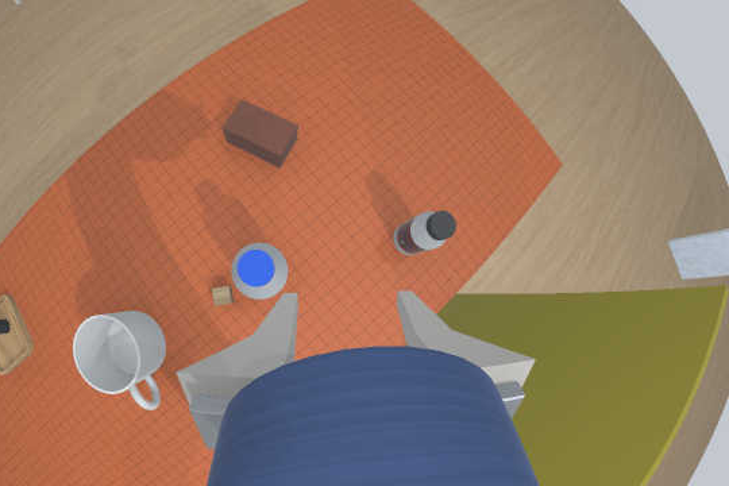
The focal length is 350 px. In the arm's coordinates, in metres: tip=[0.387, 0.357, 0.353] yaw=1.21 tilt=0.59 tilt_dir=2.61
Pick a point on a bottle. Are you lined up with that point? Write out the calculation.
Bottle: at (259, 270)
Going straight down, the gripper lands at: (304, 291)
Offset right in the image ~ -0.044 m
Offset up in the image ~ 0.019 m
Image right, in the arm's axes = (cos(yaw), sin(yaw)) = (cos(1.21), sin(1.21)) = (0.353, 0.936)
Image up, in the arm's axes = (-sin(yaw), cos(yaw)) = (-0.936, 0.353)
Move = offset right * image right + offset up * image up = -0.044 * (0.353, 0.936) + 0.019 * (-0.936, 0.353) = (-0.033, -0.034) m
Goal = tip + move = (0.387, 0.357) + (-0.033, -0.034) = (0.354, 0.323) m
Length of the move = sqrt((-0.033)**2 + (-0.034)**2) = 0.047 m
Lined up (within 0.02 m)? 0.047 >= 0.02, so no
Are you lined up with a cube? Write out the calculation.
Cube: at (223, 296)
Going straight down, the gripper lands at: (304, 291)
Offset right in the image ~ -0.096 m
Offset up in the image ~ -0.005 m
Image right, in the arm's axes = (cos(yaw), sin(yaw)) = (cos(1.21), sin(1.21)) = (0.353, 0.936)
Image up, in the arm's axes = (-sin(yaw), cos(yaw)) = (-0.936, 0.353)
Move = offset right * image right + offset up * image up = -0.096 * (0.353, 0.936) + (-0.005) * (-0.936, 0.353) = (-0.029, -0.092) m
Goal = tip + move = (0.387, 0.357) + (-0.029, -0.092) = (0.358, 0.265) m
Length of the move = sqrt((-0.029)**2 + (-0.092)**2) = 0.096 m
Lined up (within 0.02 m)? 0.096 >= 0.02, so no
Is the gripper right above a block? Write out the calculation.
Block: at (261, 132)
Going straight down, the gripper lands at: (304, 291)
Offset right in the image ~ -0.055 m
Offset up in the image ~ 0.189 m
Image right, in the arm's axes = (cos(yaw), sin(yaw)) = (cos(1.21), sin(1.21)) = (0.353, 0.936)
Image up, in the arm's axes = (-sin(yaw), cos(yaw)) = (-0.936, 0.353)
Move = offset right * image right + offset up * image up = -0.055 * (0.353, 0.936) + 0.189 * (-0.936, 0.353) = (-0.196, 0.015) m
Goal = tip + move = (0.387, 0.357) + (-0.196, 0.015) = (0.191, 0.372) m
Length of the move = sqrt((-0.196)**2 + 0.015**2) = 0.197 m
Lined up (within 0.02 m)? 0.197 >= 0.02, so no
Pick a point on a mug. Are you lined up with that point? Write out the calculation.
Mug: at (116, 353)
Going straight down, the gripper lands at: (304, 291)
Offset right in the image ~ -0.249 m
Offset up in the image ~ -0.086 m
Image right, in the arm's axes = (cos(yaw), sin(yaw)) = (cos(1.21), sin(1.21)) = (0.353, 0.936)
Image up, in the arm's axes = (-sin(yaw), cos(yaw)) = (-0.936, 0.353)
Move = offset right * image right + offset up * image up = -0.249 * (0.353, 0.936) + (-0.086) * (-0.936, 0.353) = (-0.007, -0.263) m
Goal = tip + move = (0.387, 0.357) + (-0.007, -0.263) = (0.380, 0.094) m
Length of the move = sqrt((-0.007)**2 + (-0.263)**2) = 0.263 m
Lined up (within 0.02 m)? 0.263 >= 0.02, so no
